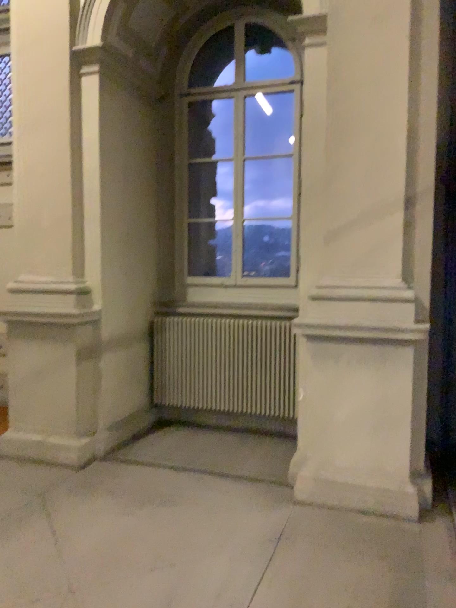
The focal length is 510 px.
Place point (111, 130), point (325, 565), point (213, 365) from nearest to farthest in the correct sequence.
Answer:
point (325, 565) < point (111, 130) < point (213, 365)

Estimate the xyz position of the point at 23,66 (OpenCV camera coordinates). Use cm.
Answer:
(-172, -196, 429)

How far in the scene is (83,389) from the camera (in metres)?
4.39

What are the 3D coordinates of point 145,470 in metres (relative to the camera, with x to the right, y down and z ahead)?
(-0.69, 1.45, 4.23)

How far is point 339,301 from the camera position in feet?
11.6

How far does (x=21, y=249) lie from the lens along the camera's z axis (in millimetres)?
4512

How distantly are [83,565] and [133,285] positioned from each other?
105 inches

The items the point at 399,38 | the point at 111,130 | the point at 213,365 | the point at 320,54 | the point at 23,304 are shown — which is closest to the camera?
the point at 399,38

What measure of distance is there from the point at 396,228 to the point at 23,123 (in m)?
3.20

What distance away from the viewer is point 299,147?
3.84m

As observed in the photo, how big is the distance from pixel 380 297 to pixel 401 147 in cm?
103

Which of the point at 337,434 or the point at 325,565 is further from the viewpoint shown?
the point at 337,434

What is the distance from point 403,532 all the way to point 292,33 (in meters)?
3.66

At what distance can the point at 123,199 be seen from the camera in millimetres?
4766

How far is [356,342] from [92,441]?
2438 millimetres

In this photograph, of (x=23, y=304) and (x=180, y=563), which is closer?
(x=180, y=563)

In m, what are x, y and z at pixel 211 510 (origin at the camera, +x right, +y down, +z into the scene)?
(-0.11, 1.49, 3.54)

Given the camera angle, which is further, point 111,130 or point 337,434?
point 111,130

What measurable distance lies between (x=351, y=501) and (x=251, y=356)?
1686mm

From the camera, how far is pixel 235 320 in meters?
4.88

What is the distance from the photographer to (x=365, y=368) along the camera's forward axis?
348 centimetres

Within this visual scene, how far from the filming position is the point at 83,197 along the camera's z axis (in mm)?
4359

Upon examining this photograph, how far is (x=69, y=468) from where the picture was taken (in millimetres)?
4246
